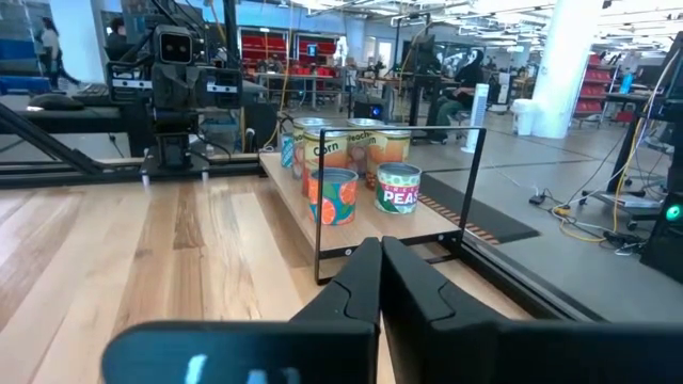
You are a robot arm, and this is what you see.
> From where this photo was taken, how far away is pixel column 641, row 191?
306 centimeters.
> From where this photo was taken, how far away is pixel column 600, row 159?
441 centimeters.
> From where this photo was taken, how far away is the pale-wood shelf at column 363, row 226?
47 centimeters.
> From where this photo was taken, how far away is pixel column 640, row 164?
365 centimeters.
> From where this photo was taken, how far away is pixel column 448, row 271?
45 centimeters.
